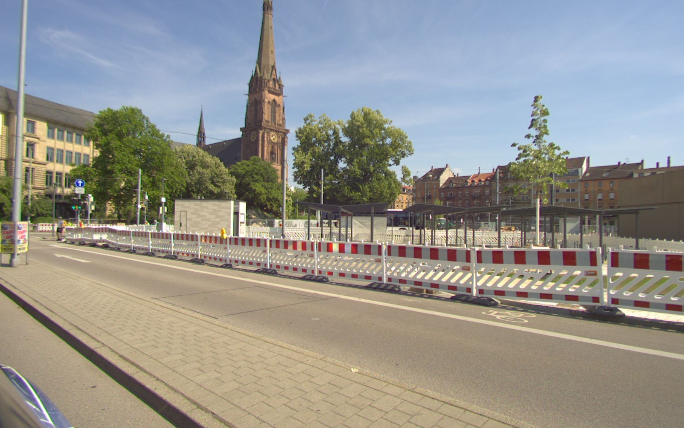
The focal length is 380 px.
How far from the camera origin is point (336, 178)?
64300mm

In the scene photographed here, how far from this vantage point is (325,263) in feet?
47.9

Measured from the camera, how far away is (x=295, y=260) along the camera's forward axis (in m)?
15.5

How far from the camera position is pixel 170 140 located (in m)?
67.9

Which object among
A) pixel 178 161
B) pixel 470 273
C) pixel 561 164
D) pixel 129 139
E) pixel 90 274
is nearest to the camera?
pixel 90 274

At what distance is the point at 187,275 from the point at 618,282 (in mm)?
14097

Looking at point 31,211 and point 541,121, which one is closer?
point 541,121

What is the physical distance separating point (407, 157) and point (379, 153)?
469cm

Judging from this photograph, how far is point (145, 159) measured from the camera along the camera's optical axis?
64.5m

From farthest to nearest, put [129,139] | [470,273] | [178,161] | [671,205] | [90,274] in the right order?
[178,161]
[129,139]
[671,205]
[470,273]
[90,274]

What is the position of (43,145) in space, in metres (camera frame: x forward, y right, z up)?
(66.93, -54.40, 12.13)

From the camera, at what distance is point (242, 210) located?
25.0 m

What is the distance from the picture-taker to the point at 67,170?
2837 inches

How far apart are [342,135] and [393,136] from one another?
1138cm

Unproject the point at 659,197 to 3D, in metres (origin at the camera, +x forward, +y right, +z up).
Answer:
(21.96, 18.20, 0.93)

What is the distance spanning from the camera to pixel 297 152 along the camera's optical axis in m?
63.5

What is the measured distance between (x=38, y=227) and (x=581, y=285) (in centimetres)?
5954

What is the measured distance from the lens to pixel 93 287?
7435 mm

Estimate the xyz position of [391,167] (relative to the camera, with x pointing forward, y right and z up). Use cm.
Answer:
(6301, 826, 755)

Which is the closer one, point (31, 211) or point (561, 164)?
point (561, 164)

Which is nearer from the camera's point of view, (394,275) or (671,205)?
(394,275)

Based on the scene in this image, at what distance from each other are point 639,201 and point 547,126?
1587 cm

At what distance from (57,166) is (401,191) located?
6465 centimetres
